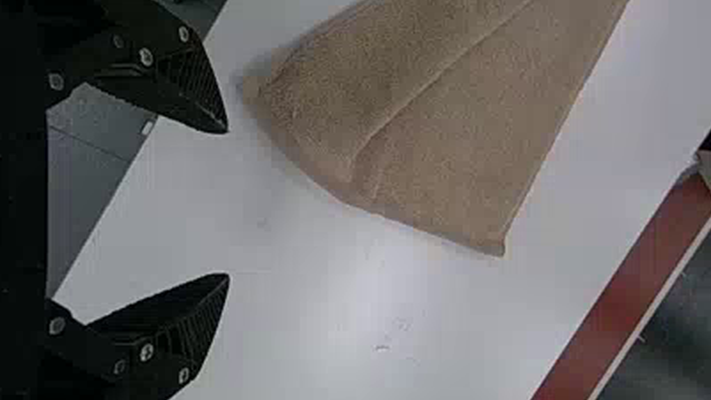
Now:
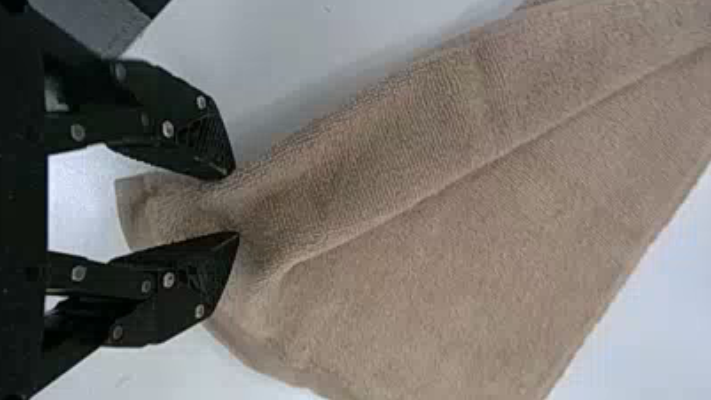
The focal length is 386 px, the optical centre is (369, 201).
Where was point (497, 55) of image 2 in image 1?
out of view
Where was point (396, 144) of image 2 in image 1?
[421, 38]
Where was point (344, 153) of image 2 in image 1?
[386, 47]
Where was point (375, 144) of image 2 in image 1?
[406, 39]
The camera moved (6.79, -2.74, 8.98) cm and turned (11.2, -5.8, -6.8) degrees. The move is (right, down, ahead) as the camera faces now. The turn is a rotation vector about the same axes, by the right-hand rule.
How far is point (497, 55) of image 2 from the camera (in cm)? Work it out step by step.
Same point in image 1: out of view, so can't triangulate
Estimated depth: about 22.4 cm
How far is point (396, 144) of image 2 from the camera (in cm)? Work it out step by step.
Same point in image 1: (421, 38)
Lens distortion: small
Without the rotation = (421, 38) rotated by (-11.2, 5.8, 6.8) degrees = (471, 128)
Shift in x = 471 - 396 = 75 px
Pixels from centre = 471 - 369 = 102 px
Depth = (focal length * move right - pixels from centre * move ahead) / shift = (386 * 6.79 - 102 * 8.98) / 75 = (2620.94 - 915.96) / 75 = 1704.98 / 75 = 22.7 cm
